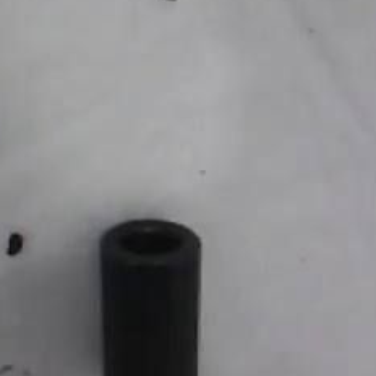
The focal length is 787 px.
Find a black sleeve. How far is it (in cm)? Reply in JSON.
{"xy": [153, 321], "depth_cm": 14.4}
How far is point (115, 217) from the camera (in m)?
0.148
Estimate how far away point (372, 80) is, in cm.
15.2
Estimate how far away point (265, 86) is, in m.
0.146
